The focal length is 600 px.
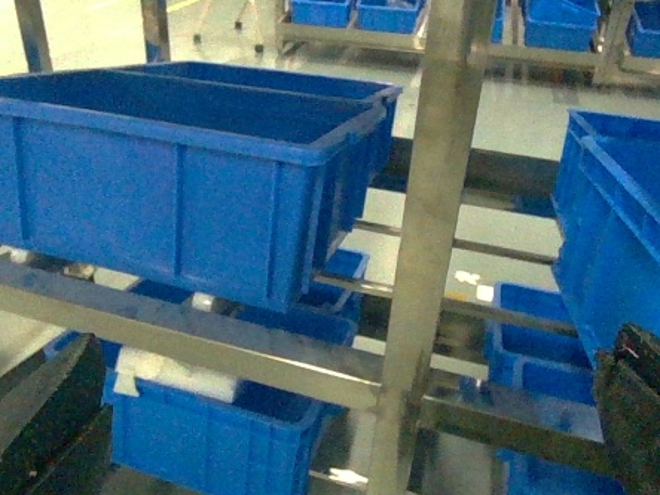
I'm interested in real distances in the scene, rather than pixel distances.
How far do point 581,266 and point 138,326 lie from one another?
1.498 ft

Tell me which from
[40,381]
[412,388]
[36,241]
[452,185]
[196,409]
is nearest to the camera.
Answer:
[40,381]

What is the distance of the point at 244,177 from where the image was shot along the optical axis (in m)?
0.550

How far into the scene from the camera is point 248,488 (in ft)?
2.847

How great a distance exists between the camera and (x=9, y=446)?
0.071 m

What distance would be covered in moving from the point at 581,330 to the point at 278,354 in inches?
11.70

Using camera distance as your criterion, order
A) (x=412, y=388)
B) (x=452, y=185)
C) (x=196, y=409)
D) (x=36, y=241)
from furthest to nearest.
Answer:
(x=196, y=409), (x=36, y=241), (x=412, y=388), (x=452, y=185)

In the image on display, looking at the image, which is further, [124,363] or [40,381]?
[124,363]

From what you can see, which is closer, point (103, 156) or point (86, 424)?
point (86, 424)

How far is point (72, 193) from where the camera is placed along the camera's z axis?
2.018 ft

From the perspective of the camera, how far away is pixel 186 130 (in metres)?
0.542

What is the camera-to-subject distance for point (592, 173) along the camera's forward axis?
0.635 meters

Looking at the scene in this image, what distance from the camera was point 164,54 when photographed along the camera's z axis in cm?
126.2

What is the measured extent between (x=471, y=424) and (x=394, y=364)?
0.284ft

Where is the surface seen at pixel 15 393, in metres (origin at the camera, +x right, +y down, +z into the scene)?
(-0.042, 0.019, 0.079)

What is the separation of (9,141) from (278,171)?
301 millimetres

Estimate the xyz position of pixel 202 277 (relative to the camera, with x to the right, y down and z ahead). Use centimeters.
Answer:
(-12.9, 3.0, 60.9)

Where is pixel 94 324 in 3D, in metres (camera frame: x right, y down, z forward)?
(-0.239, 0.078, 0.604)

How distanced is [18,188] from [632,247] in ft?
1.975

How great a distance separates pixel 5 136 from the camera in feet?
1.997

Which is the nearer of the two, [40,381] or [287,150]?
[40,381]

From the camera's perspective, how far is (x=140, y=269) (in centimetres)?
62.4

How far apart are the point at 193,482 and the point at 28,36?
97.6 centimetres
